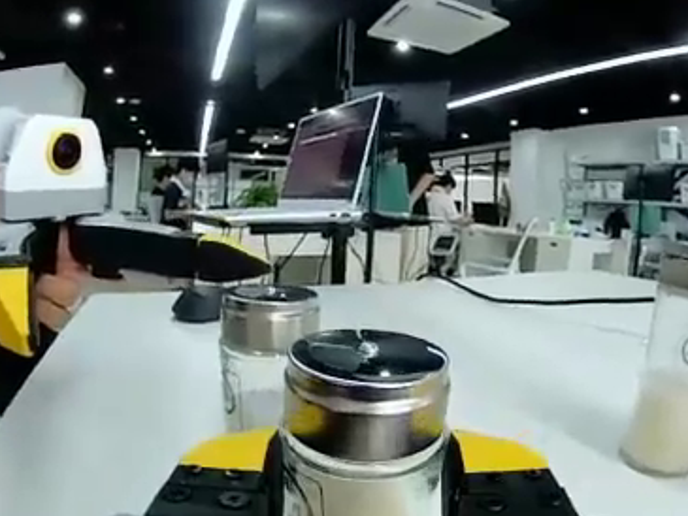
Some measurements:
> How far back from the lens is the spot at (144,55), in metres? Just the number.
4.019
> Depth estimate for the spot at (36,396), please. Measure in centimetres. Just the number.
20.0
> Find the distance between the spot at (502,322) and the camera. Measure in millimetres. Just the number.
457
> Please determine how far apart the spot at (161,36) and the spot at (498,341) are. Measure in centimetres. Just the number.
472.8
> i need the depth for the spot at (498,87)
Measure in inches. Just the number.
171.5
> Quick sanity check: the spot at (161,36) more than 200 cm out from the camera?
Yes
